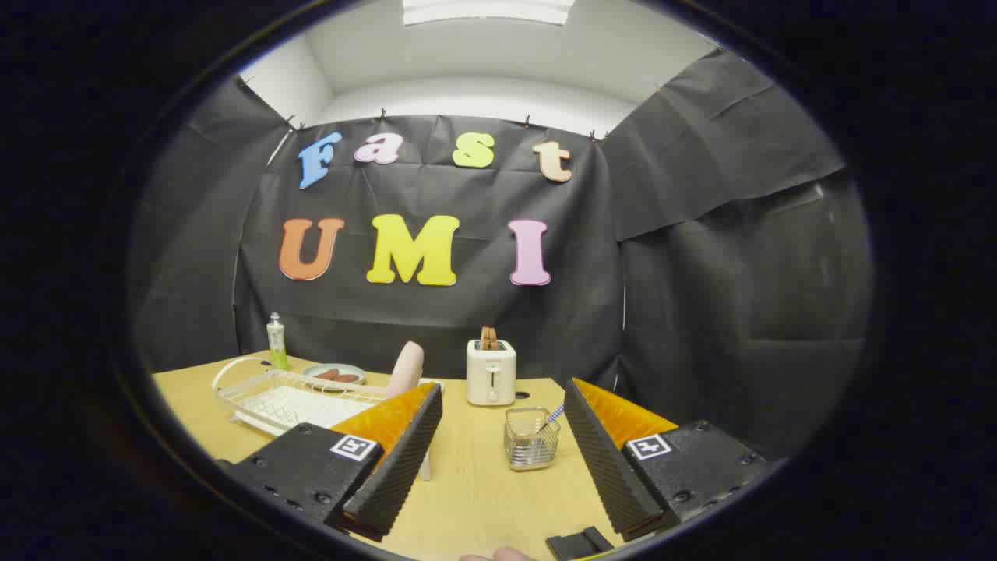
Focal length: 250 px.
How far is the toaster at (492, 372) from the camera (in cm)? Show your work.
Physical size ≈ 11.6 cm
Endpoints: (466, 372), (515, 372)
Size in the image = 515 − 466 = 49 px
Distance from the camera = focal length × physical size / size in the image = 250 × 11.6 / 49 = 59.2 cm
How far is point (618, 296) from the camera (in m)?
1.008
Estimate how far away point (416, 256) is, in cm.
88.0
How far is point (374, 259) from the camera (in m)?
0.840
